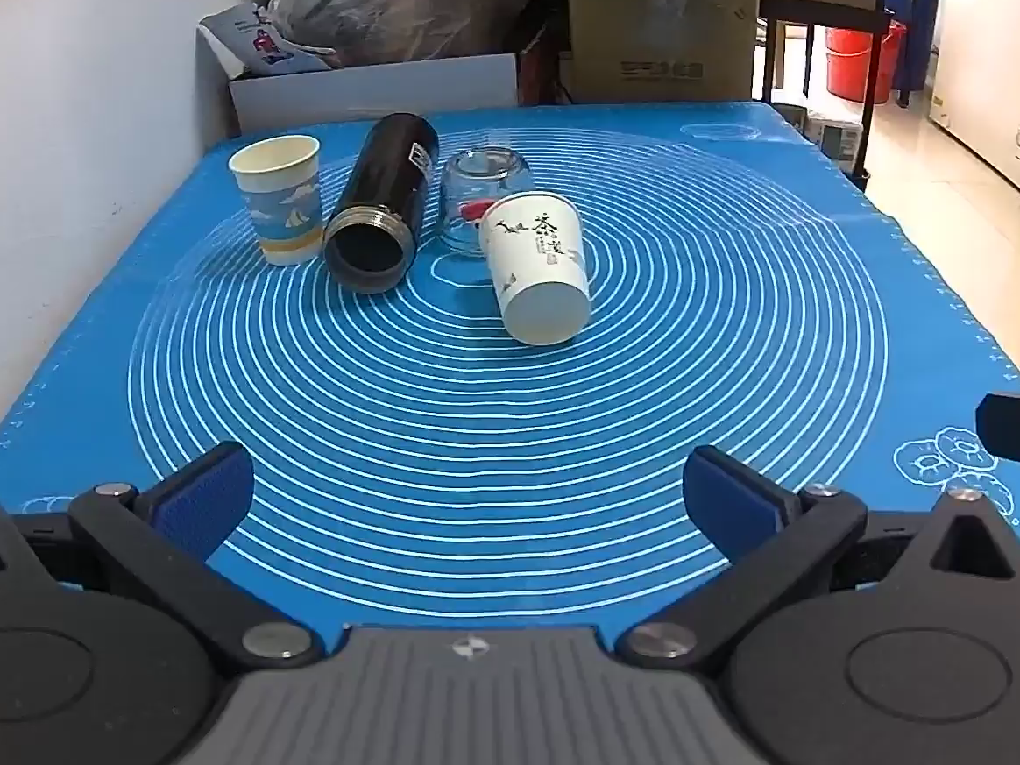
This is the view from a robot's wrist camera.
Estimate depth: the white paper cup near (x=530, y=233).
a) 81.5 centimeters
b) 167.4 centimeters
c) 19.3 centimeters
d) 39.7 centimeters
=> d
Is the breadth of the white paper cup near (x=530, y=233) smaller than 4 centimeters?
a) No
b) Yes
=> a
